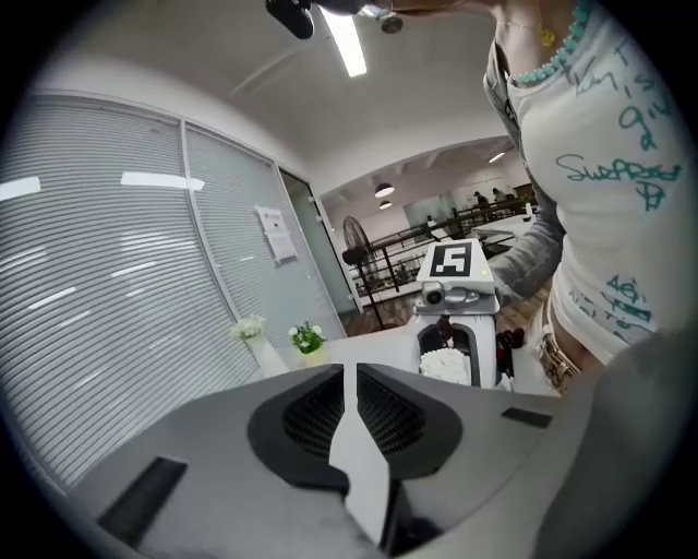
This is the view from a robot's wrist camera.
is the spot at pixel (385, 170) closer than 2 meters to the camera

No.

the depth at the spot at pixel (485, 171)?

From where the picture was taken, the spot at pixel (485, 171) is about 2.93 meters away.

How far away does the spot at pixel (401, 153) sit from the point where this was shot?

Along the camera's viewing axis, the spot at pixel (401, 153) is 2.23 meters out.

